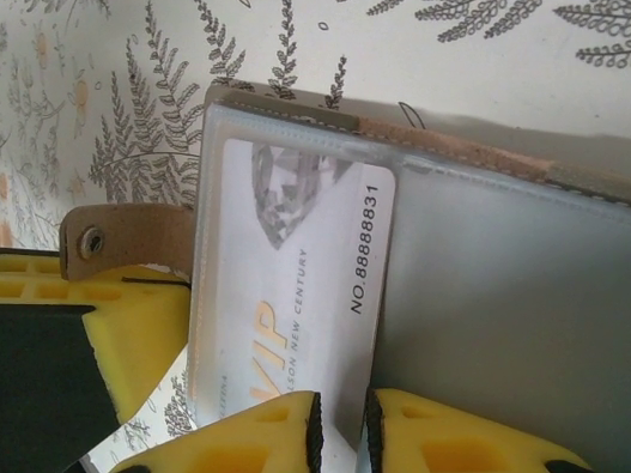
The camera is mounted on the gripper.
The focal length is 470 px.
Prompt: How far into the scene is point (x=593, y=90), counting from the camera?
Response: The depth is 2.7 in.

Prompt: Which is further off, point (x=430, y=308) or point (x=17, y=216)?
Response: Point (x=17, y=216) is further.

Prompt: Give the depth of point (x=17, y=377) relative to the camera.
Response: Estimated at 4.5 in.

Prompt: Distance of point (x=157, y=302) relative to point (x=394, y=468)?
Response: approx 3.7 in

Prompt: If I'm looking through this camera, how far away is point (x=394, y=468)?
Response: About 2.5 in from the camera.

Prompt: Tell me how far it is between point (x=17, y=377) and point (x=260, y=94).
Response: Roughly 3.6 in.

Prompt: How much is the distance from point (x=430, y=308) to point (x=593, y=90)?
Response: Around 1.7 in, point to point.

